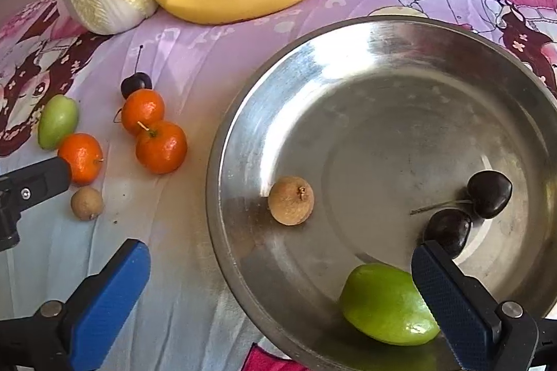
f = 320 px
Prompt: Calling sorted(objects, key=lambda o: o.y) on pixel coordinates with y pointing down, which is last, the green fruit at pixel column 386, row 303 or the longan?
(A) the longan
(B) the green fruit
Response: (B)

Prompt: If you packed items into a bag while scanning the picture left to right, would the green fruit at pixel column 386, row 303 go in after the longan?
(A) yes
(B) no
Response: (A)

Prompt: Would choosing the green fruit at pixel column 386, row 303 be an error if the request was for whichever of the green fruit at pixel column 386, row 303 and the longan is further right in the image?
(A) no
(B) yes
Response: (A)

